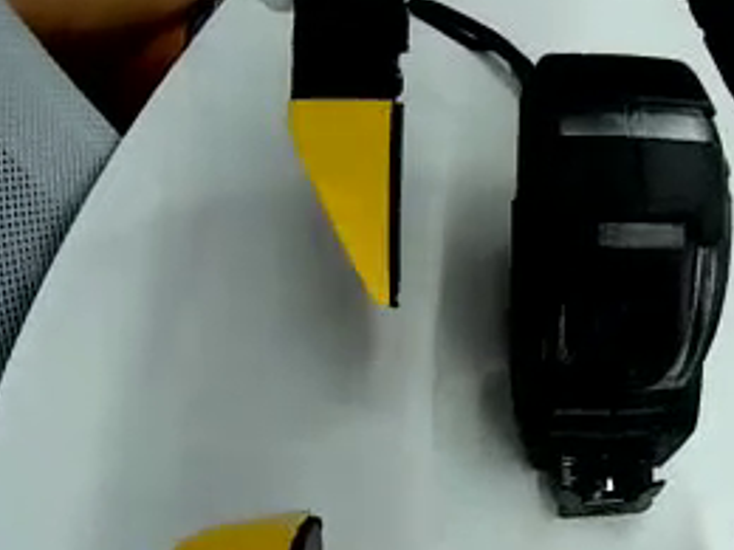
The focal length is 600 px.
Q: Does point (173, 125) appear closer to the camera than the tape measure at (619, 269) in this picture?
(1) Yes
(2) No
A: 2
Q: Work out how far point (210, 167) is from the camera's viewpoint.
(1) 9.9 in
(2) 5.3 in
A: 1
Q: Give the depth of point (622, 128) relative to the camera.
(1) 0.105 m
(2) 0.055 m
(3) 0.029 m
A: 1
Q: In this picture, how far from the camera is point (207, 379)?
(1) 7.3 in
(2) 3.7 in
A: 1
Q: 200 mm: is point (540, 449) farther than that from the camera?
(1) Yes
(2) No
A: 2
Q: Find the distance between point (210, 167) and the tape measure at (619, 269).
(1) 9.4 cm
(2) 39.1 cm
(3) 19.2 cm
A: 3
